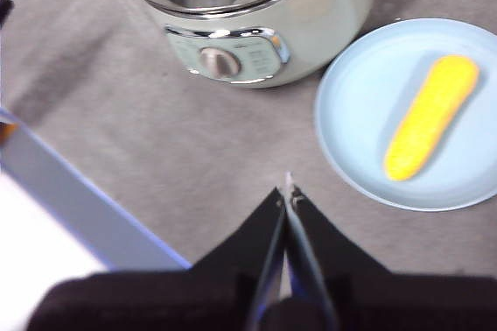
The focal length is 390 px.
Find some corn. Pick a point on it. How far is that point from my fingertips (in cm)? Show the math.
Where the fingertips would meet: pixel (286, 195), depth ≈ 13.4 cm
Corn: pixel (450, 81), depth ≈ 35.8 cm
Forward = object depth − fingertip depth = 35.8 − 13.4 = 22.4 cm
Right of the fingertips ≈ 14.8 cm
Down from the fingertips ≈ -6.0 cm
Straight-line distance = √(forward² + right² + down²) = √(22.4² + 14.8² + (-6.0)²) = 27.5 cm
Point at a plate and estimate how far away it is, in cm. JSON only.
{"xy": [491, 142], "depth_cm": 36.0}
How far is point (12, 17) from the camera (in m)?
0.624
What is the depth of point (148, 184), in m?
0.431
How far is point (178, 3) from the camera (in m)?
0.428
